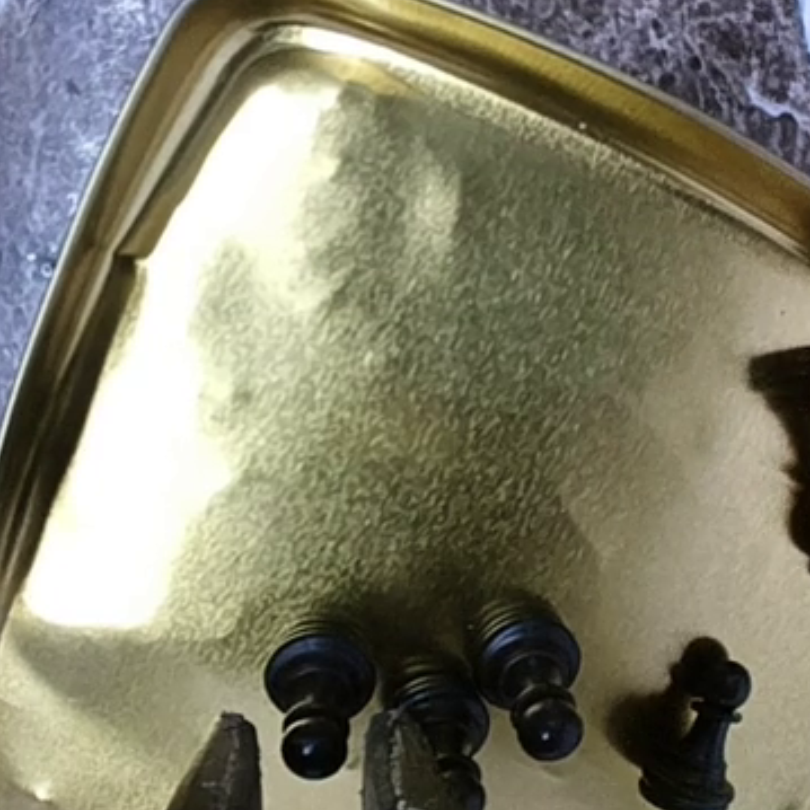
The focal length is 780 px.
In the wrist camera, up or down from the end effector centerline, how far is the gold tray near (416,296)? Measure in centimetres. Digits only. Count down as positive. Answer: -5.0
Distance and direction, both horizontal and vertical, from the gripper's aim to the small pawn near (682,775)? Measure in centimetres. Digits only. Use signs: + is right and down. Answer: [+5.7, +1.3]
How much does the wrist need to advance for the fingertips to be even with the gold tray near (416,296)? Measure in centimetres. Digits only. Answer: 3.2
